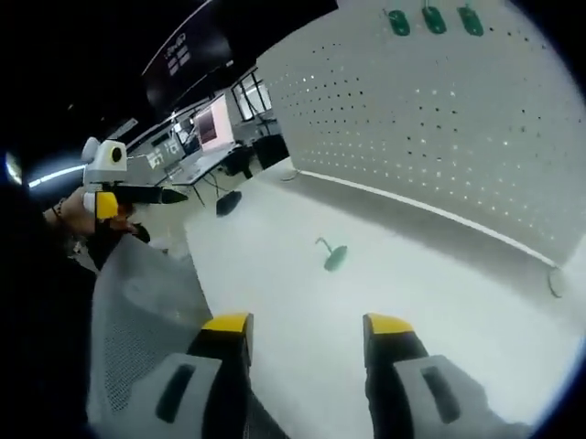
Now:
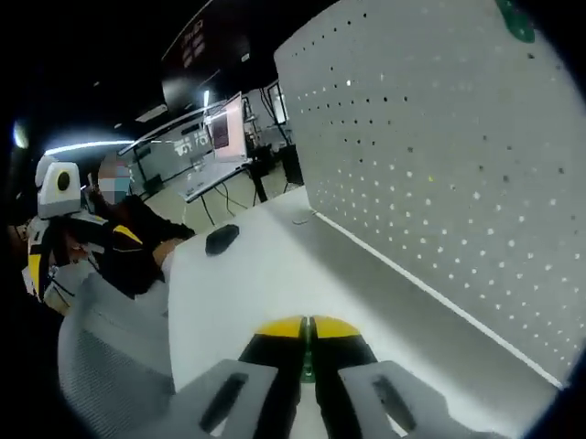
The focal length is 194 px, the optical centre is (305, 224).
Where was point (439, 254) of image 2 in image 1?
[390, 166]
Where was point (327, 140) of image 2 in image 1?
[305, 114]
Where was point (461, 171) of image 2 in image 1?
[386, 111]
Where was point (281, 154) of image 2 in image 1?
[254, 147]
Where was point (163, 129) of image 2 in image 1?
[135, 143]
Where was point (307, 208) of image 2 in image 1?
[291, 169]
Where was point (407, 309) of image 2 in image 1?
[381, 209]
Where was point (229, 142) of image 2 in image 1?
[216, 134]
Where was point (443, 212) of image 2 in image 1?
[384, 137]
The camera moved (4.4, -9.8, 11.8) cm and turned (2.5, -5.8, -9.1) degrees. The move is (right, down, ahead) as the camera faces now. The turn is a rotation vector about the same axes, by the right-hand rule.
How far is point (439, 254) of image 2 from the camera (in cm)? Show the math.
In image 1: (390, 166)
Lens distortion: too large to triangulate
Estimated depth ~ 18.3 cm
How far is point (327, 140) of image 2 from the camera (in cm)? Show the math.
In image 1: (305, 114)
Lens distortion: too large to triangulate
Estimated depth ~ 28.0 cm
